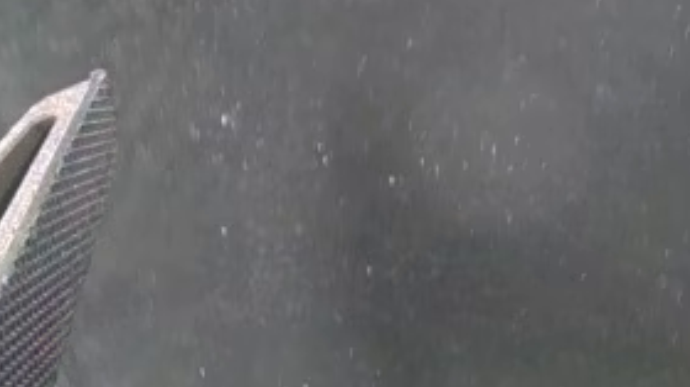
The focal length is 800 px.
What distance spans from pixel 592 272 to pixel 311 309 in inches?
2.71

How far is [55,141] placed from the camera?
0.112 metres

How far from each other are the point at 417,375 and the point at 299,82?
0.260ft

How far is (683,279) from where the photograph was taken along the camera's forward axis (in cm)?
19.7

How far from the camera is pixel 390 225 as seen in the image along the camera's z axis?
0.198m

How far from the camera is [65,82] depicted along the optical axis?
20.5cm

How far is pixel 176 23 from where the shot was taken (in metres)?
0.211

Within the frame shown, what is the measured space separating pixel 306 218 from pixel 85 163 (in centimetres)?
8.3

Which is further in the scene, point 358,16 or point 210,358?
point 358,16

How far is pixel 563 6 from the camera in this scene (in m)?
0.217

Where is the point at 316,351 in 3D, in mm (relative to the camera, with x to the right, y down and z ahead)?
(-6, 36, 188)

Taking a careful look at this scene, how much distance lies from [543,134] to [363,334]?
0.069 meters

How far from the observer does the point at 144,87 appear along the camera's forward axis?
0.674ft

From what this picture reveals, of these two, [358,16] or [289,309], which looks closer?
[289,309]

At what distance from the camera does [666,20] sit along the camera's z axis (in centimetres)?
21.7

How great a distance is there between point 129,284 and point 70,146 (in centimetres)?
8.3

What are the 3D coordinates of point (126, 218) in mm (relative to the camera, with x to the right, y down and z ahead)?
(-53, 6, 195)

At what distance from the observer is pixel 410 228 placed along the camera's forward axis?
7.78 inches

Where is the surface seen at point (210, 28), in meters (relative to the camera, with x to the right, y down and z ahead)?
(-0.036, -0.044, 0.211)
